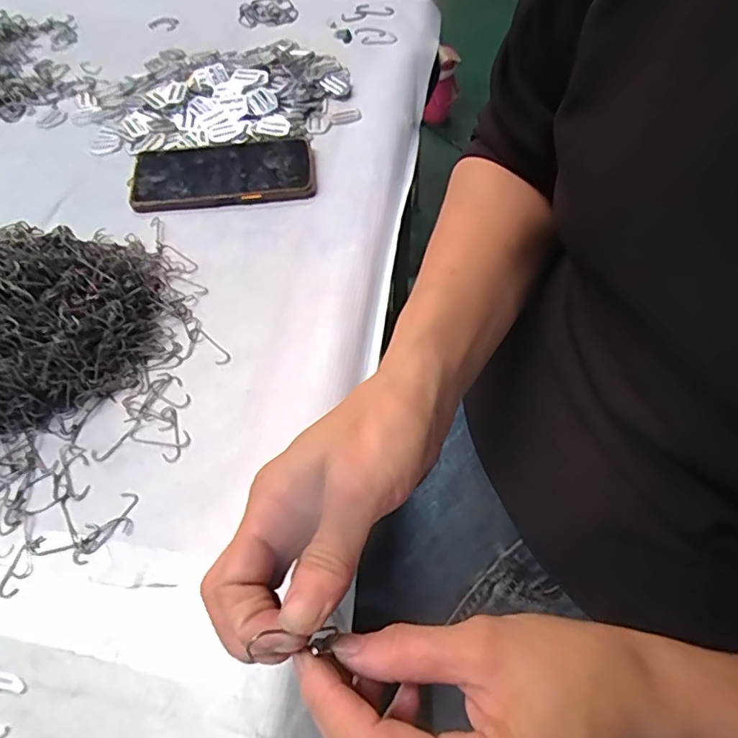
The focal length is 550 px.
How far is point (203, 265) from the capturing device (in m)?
0.47

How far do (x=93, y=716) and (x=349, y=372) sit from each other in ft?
0.82

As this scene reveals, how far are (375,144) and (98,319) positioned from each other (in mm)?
320

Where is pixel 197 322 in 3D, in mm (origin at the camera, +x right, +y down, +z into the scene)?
(-134, -36, 425)

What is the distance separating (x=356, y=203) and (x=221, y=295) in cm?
15.2

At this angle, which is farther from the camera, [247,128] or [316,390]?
[247,128]

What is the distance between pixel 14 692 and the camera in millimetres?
292

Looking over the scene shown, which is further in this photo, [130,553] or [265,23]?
[265,23]

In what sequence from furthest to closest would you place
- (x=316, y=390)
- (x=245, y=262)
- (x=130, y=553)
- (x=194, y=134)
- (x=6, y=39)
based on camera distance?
(x=6, y=39), (x=194, y=134), (x=245, y=262), (x=316, y=390), (x=130, y=553)

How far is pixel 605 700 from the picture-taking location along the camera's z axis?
0.17 meters

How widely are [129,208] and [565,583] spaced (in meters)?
0.47

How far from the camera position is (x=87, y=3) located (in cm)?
73.2

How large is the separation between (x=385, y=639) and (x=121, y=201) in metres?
0.47

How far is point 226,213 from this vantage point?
0.50m

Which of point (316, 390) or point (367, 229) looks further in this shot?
point (367, 229)

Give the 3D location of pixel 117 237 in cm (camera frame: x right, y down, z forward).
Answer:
(-22.4, -11.7, 48.6)

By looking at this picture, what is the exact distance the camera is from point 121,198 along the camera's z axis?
1.701 feet

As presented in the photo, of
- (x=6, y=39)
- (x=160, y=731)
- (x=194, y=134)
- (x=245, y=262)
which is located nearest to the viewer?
(x=160, y=731)

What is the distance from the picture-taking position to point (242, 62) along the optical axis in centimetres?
61.9

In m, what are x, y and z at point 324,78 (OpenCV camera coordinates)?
(-0.049, -0.317, 0.595)

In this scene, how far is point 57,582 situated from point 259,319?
21.9 centimetres

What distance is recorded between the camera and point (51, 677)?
0.974 feet

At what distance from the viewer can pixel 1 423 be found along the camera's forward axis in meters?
0.37
